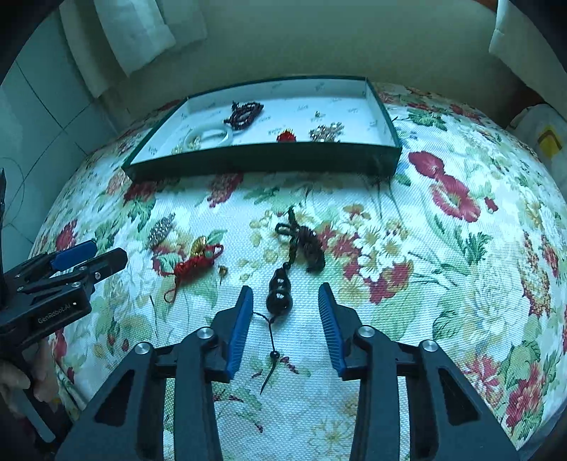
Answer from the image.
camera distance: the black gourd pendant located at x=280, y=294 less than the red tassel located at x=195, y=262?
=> Yes.
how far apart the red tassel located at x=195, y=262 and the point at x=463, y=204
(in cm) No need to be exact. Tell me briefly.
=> Looks like 25 centimetres.
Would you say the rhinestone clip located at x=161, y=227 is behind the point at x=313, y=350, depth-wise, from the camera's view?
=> Yes.
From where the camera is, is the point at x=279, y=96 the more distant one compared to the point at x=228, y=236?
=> Yes.
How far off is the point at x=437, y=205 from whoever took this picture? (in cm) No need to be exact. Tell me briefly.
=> Maybe 16 centimetres.
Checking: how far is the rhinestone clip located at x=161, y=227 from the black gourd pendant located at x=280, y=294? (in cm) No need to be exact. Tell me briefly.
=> The distance is about 13 centimetres.
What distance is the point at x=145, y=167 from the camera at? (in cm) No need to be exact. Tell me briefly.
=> Estimated at 21 centimetres.
